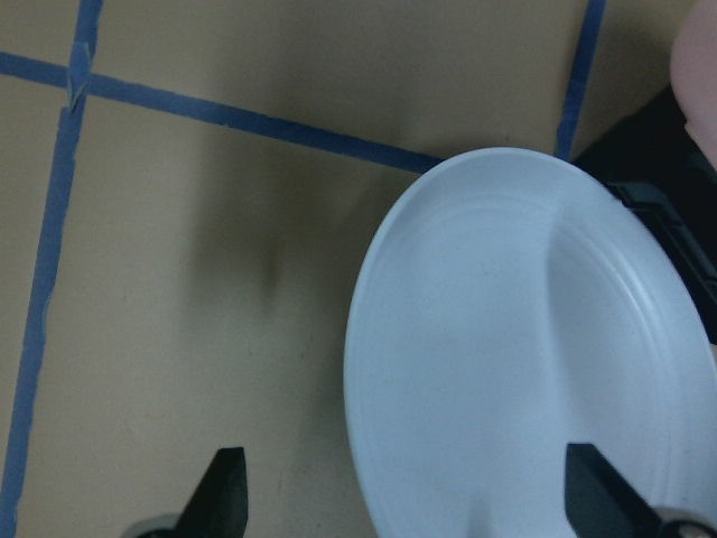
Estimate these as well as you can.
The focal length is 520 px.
direct distance the surface at (542,383)–the surface at (664,373) (cm) = 5.9
depth of the surface at (664,373) (cm) = 24.6
the surface at (331,122) depth estimate (cm) = 25.6
the surface at (542,383) distance from viewpoint (cm) = 24.4
lens-to-surface at (138,205) distance (cm) = 24.7
lens-to-surface at (626,122) distance (cm) = 27.1
camera range to the surface at (31,503) (cm) = 25.6
the surface at (307,317) depth from viewpoint (cm) = 26.4
